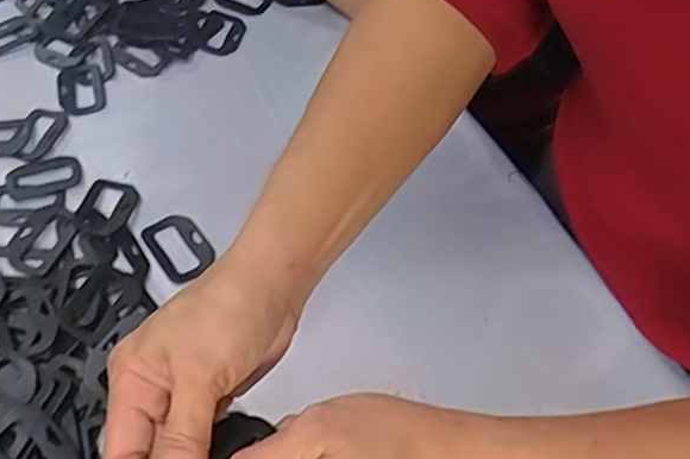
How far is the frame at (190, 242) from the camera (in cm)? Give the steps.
Edges: (160, 220), (198, 276)
Actual span ≈ 5.3 cm
Span in pixels = √((198 − 160)² + (276 − 220)²) = 68 px
Focal length ≈ 710 px
Distance = focal length × actual span ÷ span in pixels = 710 × 5.3 ÷ 68 = 55.3 cm
